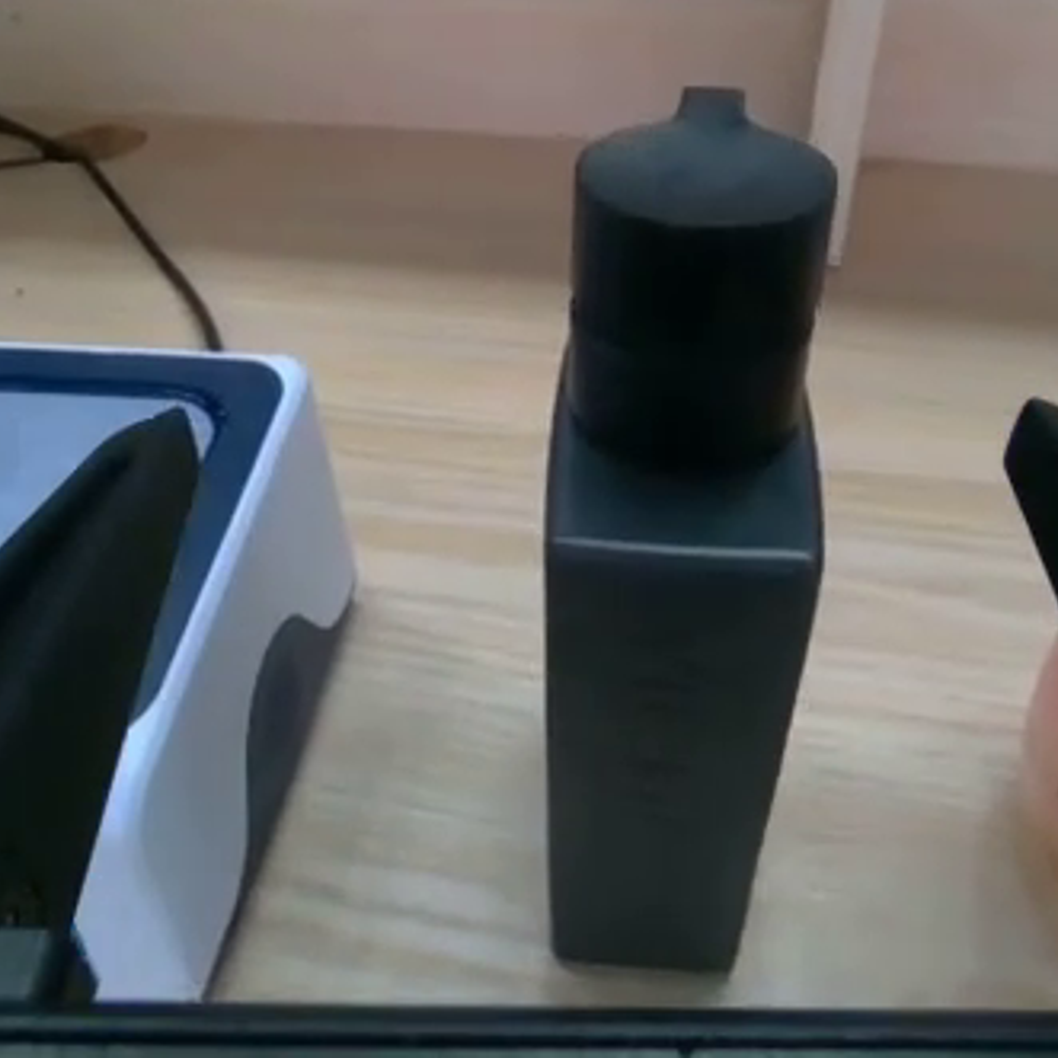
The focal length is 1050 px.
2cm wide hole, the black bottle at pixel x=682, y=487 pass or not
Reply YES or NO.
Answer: NO
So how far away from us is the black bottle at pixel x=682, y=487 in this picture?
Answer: 13.9cm
